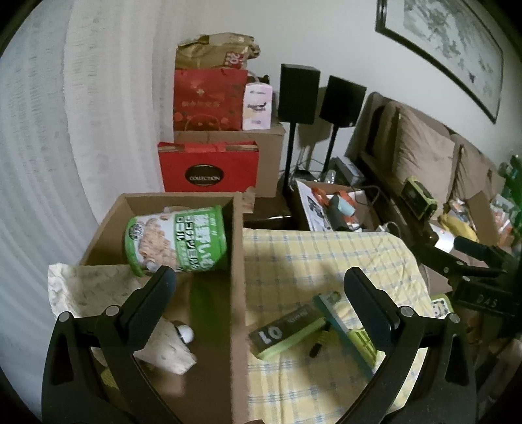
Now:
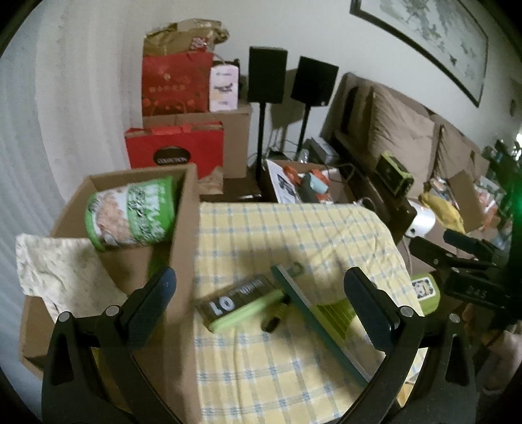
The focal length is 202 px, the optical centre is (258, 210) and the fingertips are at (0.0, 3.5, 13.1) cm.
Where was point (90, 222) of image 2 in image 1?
[131, 249]
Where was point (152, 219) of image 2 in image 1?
[202, 251]
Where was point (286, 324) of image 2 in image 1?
[326, 349]
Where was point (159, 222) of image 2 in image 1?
[209, 254]
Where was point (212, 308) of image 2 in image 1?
[261, 336]
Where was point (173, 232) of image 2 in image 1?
[229, 268]
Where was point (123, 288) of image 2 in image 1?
[168, 317]
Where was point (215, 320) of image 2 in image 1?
[264, 349]
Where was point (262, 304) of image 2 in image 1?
[307, 332]
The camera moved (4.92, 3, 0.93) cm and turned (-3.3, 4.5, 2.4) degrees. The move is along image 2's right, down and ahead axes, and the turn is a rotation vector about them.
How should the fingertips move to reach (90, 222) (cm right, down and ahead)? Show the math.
In image 1: (131, 249)
Lens distortion: too large to triangulate
Depth by eye: about 20.9 cm
Right of the camera: about -23.6 cm
Down from the camera: about 1.7 cm
Offset = (right, down, depth) - fingertips = (-23.6, 1.7, 20.9) - (0.0, 3.5, 13.1) = (-23.6, -1.8, 7.8) cm
Is that point where the fingertips would close? no
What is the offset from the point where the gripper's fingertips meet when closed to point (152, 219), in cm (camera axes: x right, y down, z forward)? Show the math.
In image 1: (202, 251)
Lens distortion: too large to triangulate
Depth by eye: about 23.6 cm
Right of the camera: about -13.8 cm
Down from the camera: about 1.2 cm
Offset = (right, down, depth) - fingertips = (-13.8, 1.2, 23.6) - (0.0, 3.5, 13.1) = (-13.8, -2.3, 10.5) cm
Is that point where the fingertips would close? no
